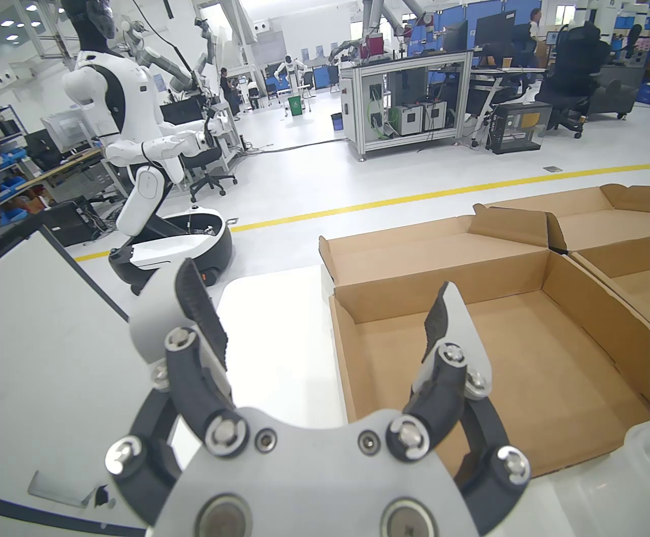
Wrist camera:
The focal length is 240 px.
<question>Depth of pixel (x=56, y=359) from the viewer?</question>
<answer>14.4 inches</answer>
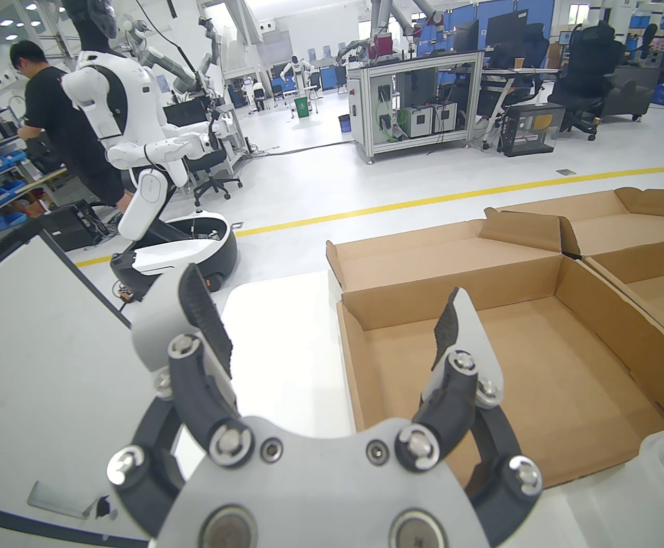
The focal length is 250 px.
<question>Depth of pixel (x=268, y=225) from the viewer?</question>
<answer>84.1 inches</answer>
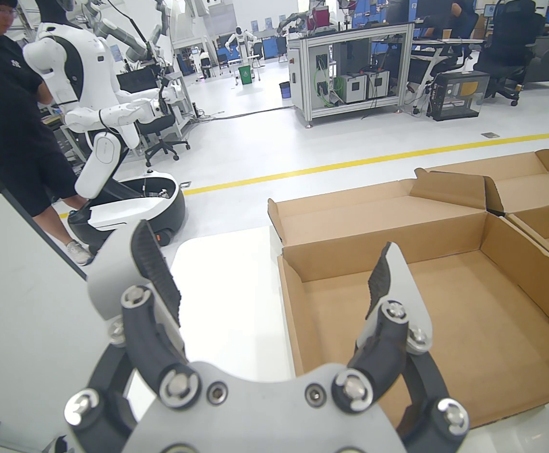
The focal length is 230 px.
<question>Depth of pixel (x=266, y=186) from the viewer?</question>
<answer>77.9 inches</answer>
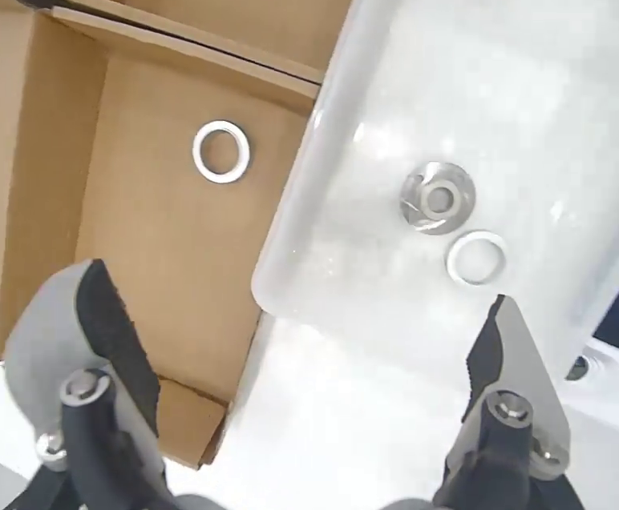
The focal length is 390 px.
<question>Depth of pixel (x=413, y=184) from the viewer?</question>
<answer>11.9 inches</answer>
